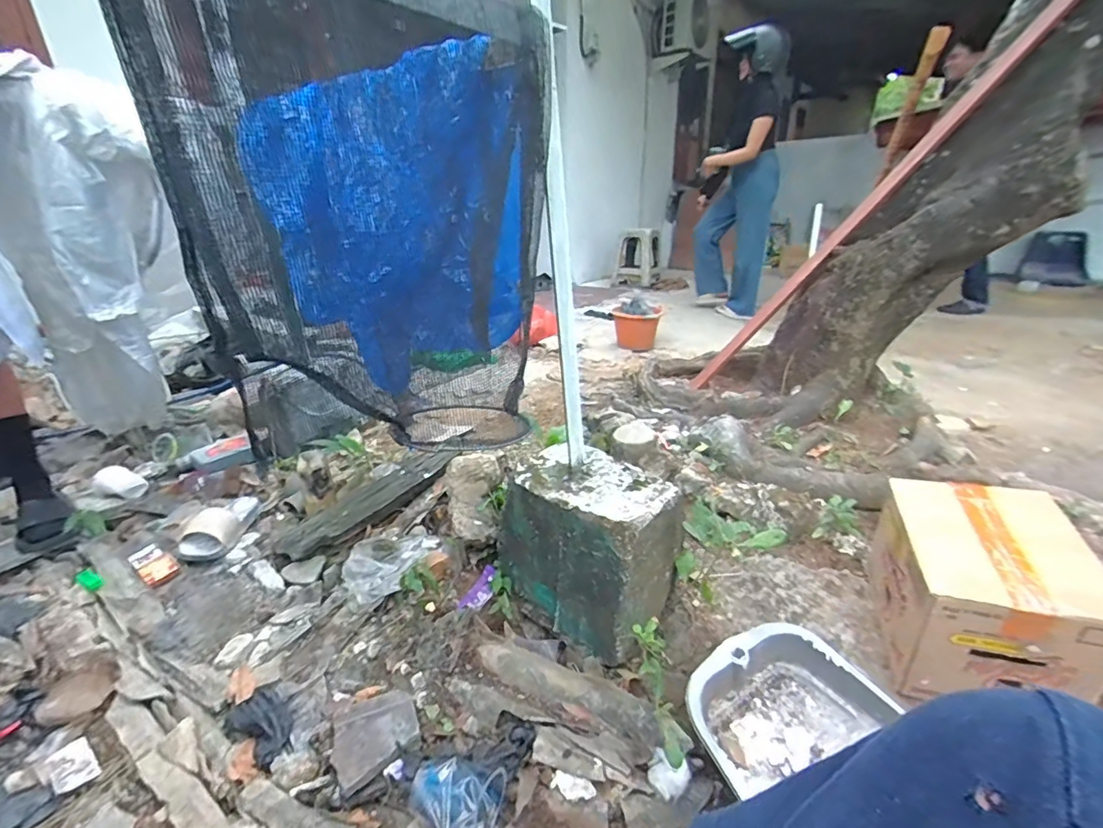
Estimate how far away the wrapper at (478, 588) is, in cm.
103.4
